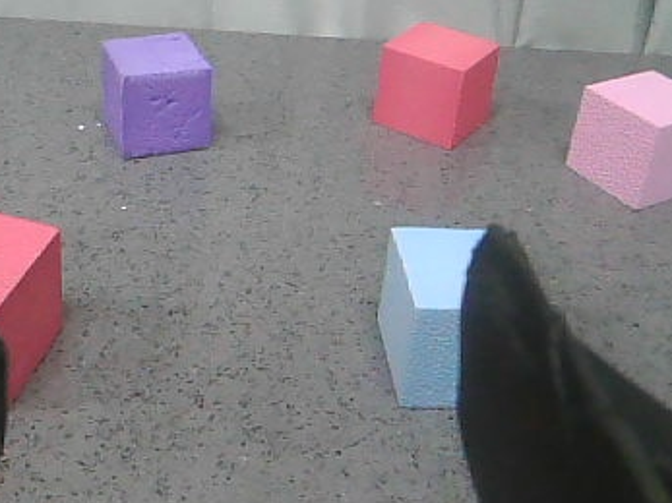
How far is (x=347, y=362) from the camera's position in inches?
18.62

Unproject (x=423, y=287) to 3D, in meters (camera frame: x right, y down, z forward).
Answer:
(0.038, 0.015, 0.431)

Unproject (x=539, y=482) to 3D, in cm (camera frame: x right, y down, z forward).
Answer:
(1.9, 2.2, 9.8)

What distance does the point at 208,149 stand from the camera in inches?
24.59

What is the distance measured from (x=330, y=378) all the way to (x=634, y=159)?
260 mm

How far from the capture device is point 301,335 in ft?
1.590

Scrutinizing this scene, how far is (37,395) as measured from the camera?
0.432 meters

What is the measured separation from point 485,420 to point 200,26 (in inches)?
28.44

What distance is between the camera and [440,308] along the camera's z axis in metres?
0.420

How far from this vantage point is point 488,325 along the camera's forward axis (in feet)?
0.358

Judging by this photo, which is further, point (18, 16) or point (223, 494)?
point (18, 16)

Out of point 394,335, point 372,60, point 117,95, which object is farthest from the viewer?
point 372,60

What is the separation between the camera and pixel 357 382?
46.3 cm

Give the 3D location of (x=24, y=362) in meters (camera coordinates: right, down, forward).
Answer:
(-0.141, 0.050, 0.429)

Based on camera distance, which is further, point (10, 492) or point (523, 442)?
point (10, 492)

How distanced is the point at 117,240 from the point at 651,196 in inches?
13.05

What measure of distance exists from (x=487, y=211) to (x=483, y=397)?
0.492 metres

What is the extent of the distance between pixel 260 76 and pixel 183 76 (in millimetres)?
146

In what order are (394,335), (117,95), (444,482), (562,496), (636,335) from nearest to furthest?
(562,496) → (444,482) → (394,335) → (636,335) → (117,95)

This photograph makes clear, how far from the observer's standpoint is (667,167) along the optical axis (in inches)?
23.88

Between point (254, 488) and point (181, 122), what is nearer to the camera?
point (254, 488)

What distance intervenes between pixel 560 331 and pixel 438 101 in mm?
554

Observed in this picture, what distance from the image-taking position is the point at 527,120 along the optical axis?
702 millimetres
